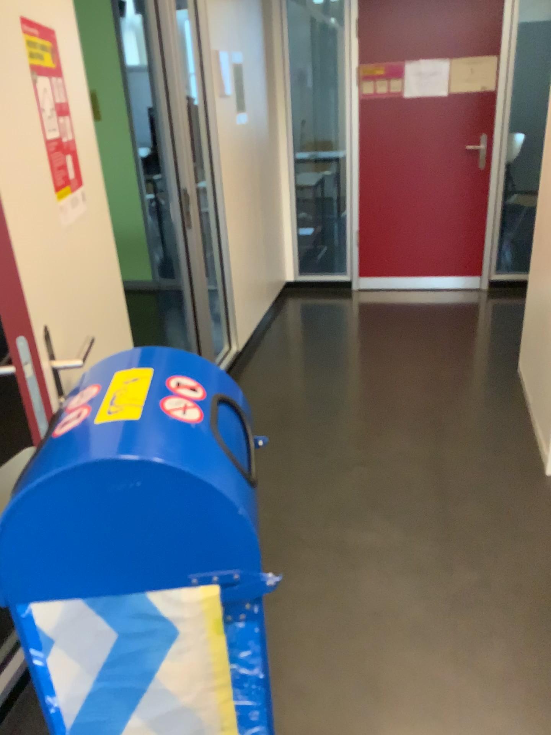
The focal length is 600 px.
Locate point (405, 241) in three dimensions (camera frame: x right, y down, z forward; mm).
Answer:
(1014, -919, 4660)

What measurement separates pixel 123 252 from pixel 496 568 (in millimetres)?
3900

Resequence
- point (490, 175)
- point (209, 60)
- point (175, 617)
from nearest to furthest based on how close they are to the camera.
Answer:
point (175, 617) < point (209, 60) < point (490, 175)

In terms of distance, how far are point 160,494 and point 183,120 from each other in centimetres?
270

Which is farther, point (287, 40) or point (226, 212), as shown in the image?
point (287, 40)

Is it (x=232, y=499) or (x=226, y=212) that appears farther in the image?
(x=226, y=212)

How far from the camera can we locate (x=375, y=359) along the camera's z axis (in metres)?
3.61

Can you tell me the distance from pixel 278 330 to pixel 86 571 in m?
3.34

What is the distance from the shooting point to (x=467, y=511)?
227 cm

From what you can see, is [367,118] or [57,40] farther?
[367,118]

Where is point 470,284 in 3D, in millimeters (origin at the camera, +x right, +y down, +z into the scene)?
(1526, -584, 4656)

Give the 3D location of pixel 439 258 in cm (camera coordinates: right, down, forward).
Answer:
(128, -78, 465)

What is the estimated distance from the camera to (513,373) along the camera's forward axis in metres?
3.28

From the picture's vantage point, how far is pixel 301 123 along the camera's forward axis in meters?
4.90

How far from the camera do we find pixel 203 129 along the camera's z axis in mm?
3133

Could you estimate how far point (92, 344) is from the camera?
1614 millimetres

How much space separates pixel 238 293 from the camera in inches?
144

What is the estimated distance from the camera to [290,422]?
2.97 meters

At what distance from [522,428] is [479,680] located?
4.55 feet

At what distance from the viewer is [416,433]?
9.20ft

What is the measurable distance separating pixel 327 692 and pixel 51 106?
1.62 metres

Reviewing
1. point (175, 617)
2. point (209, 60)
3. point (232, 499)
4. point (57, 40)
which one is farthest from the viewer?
point (209, 60)

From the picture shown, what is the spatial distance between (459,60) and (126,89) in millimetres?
2485
